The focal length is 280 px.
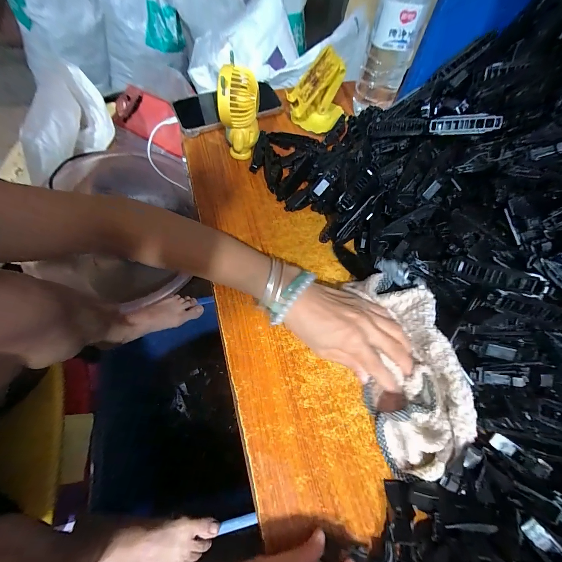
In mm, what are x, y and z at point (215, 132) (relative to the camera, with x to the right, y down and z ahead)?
(-101, -231, 443)

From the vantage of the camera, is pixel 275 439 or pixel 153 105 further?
pixel 153 105

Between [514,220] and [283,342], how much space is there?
0.853ft

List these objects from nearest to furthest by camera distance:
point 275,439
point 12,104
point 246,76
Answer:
point 275,439 → point 246,76 → point 12,104

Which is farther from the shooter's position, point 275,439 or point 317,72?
point 317,72

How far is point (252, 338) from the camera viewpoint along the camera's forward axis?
0.306 m

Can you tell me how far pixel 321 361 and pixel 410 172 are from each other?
24.9 cm

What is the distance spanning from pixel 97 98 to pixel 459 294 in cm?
86.6

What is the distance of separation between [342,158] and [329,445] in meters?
0.340

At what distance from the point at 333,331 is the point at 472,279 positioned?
14.7 cm

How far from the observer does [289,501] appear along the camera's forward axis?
24.5cm

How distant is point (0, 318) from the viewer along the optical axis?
0.233 m

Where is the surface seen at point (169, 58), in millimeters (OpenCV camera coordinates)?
(-350, -694, 890)

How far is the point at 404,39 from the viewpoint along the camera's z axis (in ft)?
1.261

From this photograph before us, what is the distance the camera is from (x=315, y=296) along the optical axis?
0.272 meters

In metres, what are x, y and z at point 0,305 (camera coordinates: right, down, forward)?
(-0.231, 0.021, 0.234)

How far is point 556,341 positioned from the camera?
0.231m

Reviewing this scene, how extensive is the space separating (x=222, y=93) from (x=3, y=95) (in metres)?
1.937

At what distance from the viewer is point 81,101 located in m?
0.747

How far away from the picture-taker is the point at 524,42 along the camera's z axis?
34.1cm

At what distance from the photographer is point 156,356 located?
76.7 cm

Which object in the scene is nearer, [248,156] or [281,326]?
[281,326]

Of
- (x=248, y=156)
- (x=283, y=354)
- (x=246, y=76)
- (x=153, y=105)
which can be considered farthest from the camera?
(x=153, y=105)
